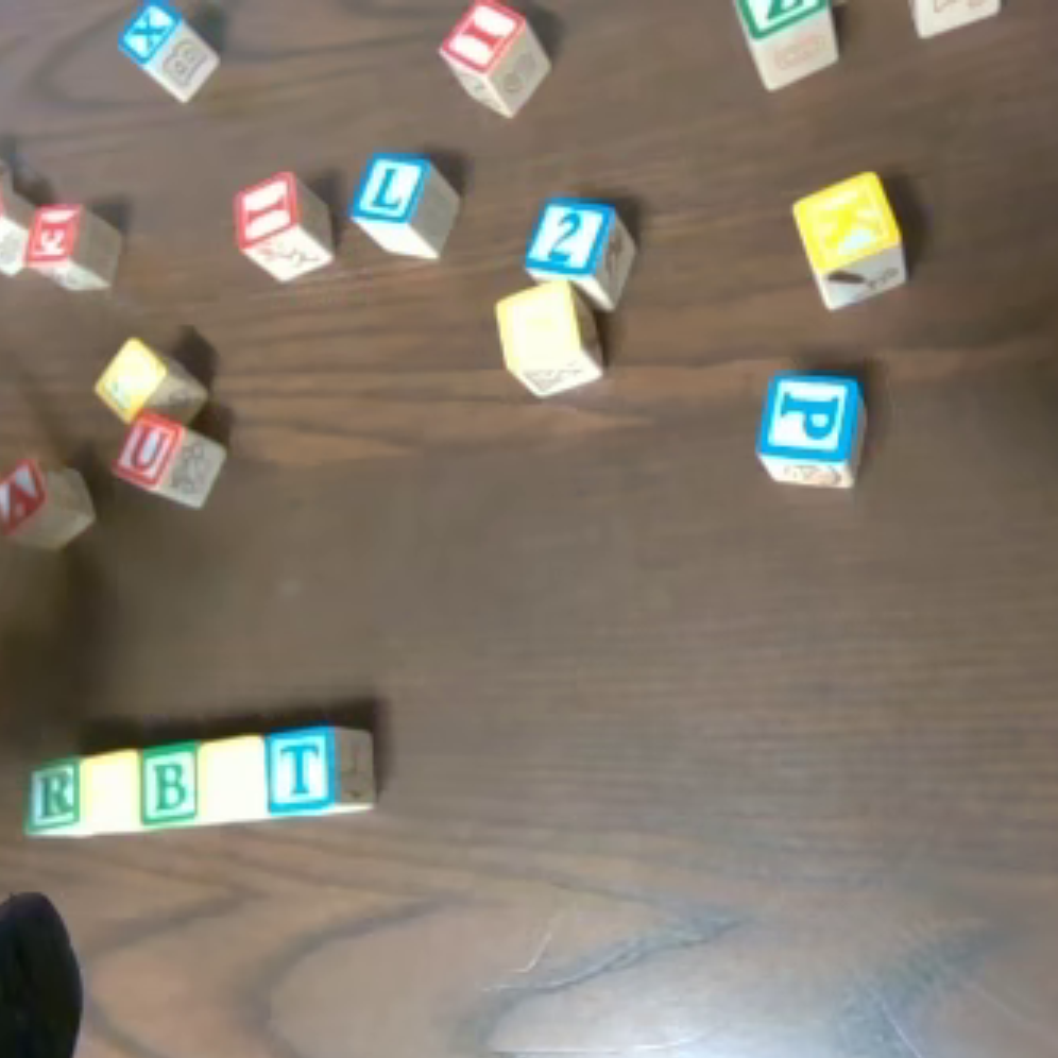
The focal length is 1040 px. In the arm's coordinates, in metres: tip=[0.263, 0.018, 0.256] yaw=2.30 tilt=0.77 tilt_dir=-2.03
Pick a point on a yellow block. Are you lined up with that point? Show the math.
Yellow block: pixel (842, 218)
Going straight down, the gripper lands at: (849, 889)
Error right in the picture ≈ 0.016 m
Error up in the picture ≈ 0.220 m
Picture right, in the arm's axes = (cos(yaw), sin(yaw)) = (cos(2.30), sin(2.30)) = (-0.666, 0.746)
Picture up, in the arm's axes = (-sin(yaw), cos(yaw)) = (-0.746, -0.666)
Move = error right * picture right + error up * picture up = 0.016 * (-0.666, 0.746) + 0.220 * (-0.746, -0.666) = (-0.175, -0.135) m
Target = tip + move = (0.263, 0.018) + (-0.175, -0.135) = (0.088, -0.117) m
Distance to move = sqrt((-0.175)^2 + (-0.135)^2) = 0.221 m
Lined up (within 0.02 m)? 0.221 >= 0.02, so no
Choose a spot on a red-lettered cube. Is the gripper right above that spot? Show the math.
Red-lettered cube: pixel (170, 463)
Going straight down, the gripper lands at: (849, 889)
Error right in the picture ≈ -0.267 m
Error up in the picture ≈ 0.170 m
Picture right, in the arm's axes = (cos(yaw), sin(yaw)) = (cos(2.30), sin(2.30)) = (-0.666, 0.746)
Picture up, in the arm's axes = (-sin(yaw), cos(yaw)) = (-0.746, -0.666)
Move = error right * picture right + error up * picture up = -0.267 * (-0.666, 0.746) + 0.170 * (-0.746, -0.666) = (0.051, -0.312) m
Target = tip + move = (0.263, 0.018) + (0.051, -0.312) = (0.314, -0.294) m
Distance to move = sqrt(0.051^2 + (-0.312)^2) = 0.316 m
Lined up (within 0.02 m)? 0.316 >= 0.02, so no
